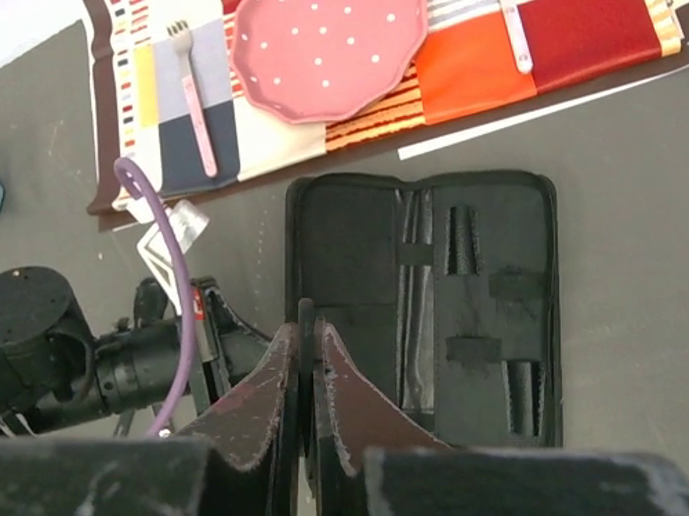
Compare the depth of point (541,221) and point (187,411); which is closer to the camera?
Point (541,221)

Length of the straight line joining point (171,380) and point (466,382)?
Approximately 22.0 centimeters

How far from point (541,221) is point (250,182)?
Approximately 26.8 centimeters

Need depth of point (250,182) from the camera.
Approximately 52.4 centimeters

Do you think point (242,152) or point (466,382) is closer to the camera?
Point (466,382)

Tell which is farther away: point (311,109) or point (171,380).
Point (311,109)

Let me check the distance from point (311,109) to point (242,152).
Approximately 8.2 centimeters

